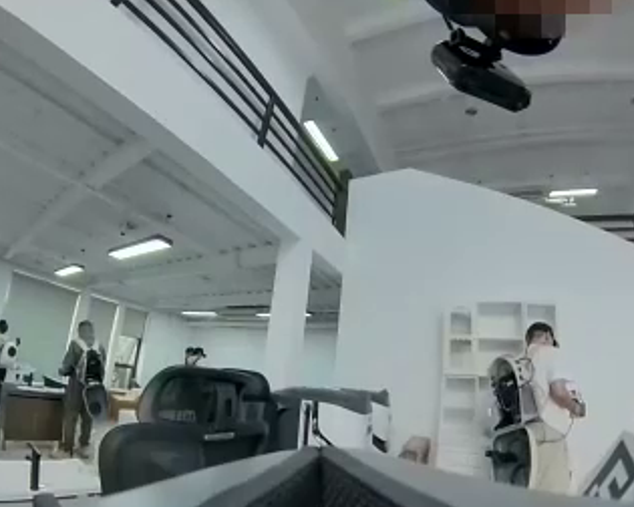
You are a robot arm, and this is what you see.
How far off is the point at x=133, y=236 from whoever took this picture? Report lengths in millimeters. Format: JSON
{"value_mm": 3391}
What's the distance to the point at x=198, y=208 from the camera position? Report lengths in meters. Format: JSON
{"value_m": 2.80}
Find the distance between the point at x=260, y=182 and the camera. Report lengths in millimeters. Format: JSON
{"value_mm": 2157}
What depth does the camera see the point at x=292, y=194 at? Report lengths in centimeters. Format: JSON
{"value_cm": 253}
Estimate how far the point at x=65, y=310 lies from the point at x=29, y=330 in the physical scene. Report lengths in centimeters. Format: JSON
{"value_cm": 72}
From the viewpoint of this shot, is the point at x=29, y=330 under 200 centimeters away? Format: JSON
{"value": false}
